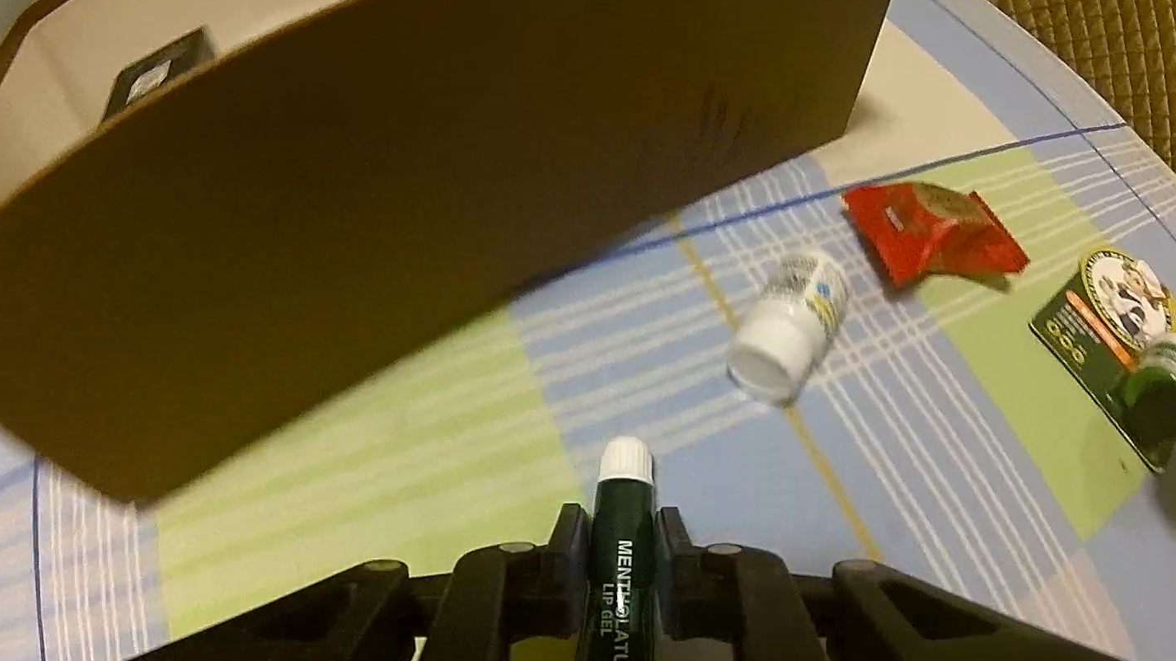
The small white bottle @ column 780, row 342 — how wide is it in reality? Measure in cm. About 2.6 centimeters.
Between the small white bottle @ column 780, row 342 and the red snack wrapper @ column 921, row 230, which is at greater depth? It would be the red snack wrapper.
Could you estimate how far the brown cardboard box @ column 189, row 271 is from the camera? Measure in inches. Looks like 4.5 inches.
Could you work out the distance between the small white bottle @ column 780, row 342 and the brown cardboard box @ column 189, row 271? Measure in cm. Just about 15.7 centimeters.
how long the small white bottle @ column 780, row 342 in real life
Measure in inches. About 2.0 inches, I think.
